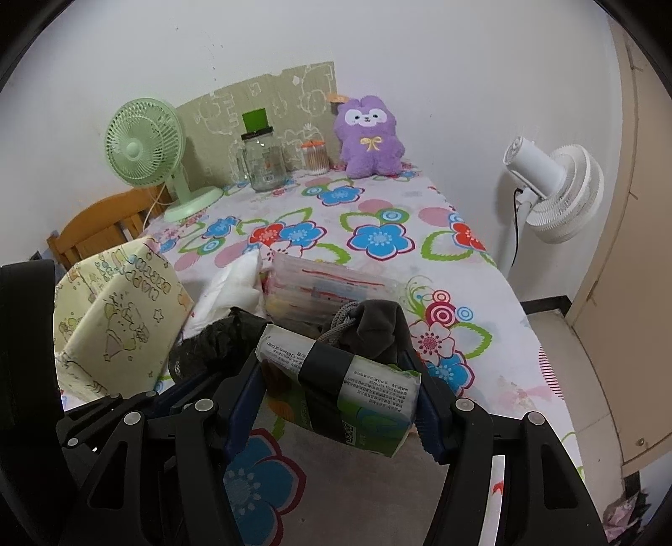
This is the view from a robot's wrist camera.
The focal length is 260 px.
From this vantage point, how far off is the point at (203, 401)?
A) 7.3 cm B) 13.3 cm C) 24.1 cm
A)
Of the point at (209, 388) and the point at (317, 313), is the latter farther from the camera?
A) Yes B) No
A)
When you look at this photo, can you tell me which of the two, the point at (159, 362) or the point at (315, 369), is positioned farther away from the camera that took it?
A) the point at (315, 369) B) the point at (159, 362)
B)
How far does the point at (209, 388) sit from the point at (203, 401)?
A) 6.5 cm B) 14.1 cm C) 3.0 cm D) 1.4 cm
A)
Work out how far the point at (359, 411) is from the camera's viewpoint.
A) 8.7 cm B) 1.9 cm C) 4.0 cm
A)
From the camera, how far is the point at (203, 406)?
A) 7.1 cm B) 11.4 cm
A)
